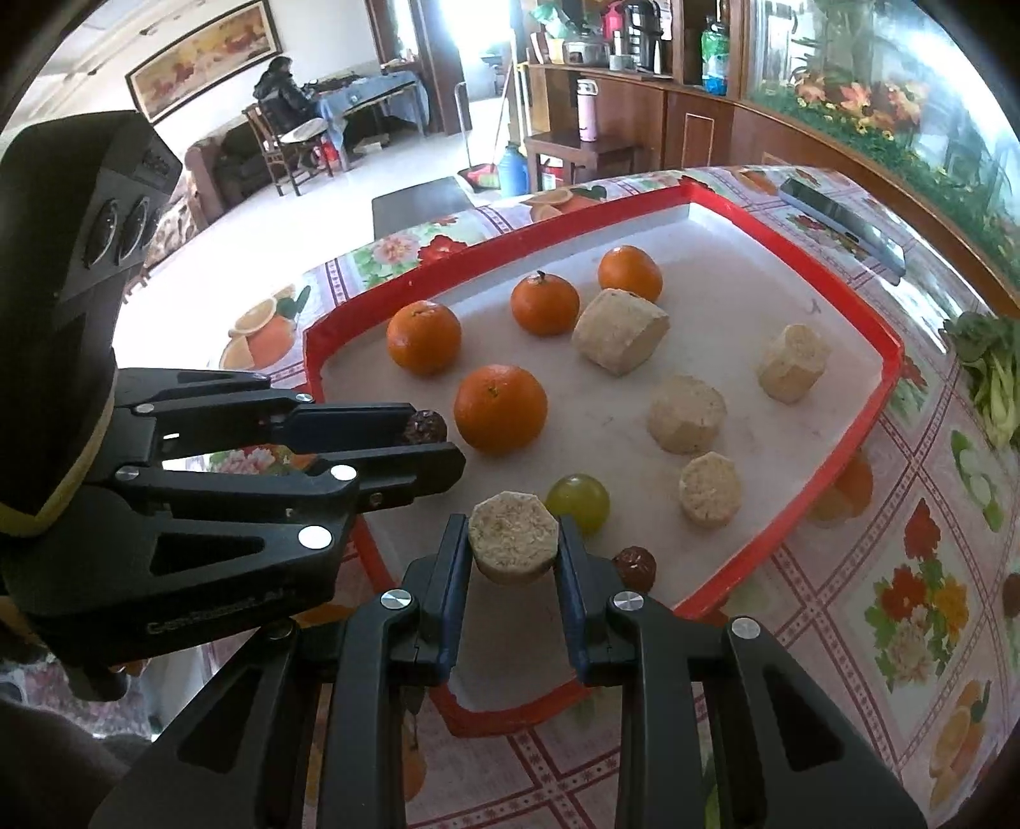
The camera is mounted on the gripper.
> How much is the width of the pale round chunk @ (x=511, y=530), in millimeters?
24 mm
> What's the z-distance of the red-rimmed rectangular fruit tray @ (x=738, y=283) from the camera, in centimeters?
20.9 cm
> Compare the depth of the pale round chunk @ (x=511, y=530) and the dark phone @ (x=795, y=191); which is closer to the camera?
the pale round chunk
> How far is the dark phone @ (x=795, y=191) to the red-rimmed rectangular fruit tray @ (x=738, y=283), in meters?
0.234 m
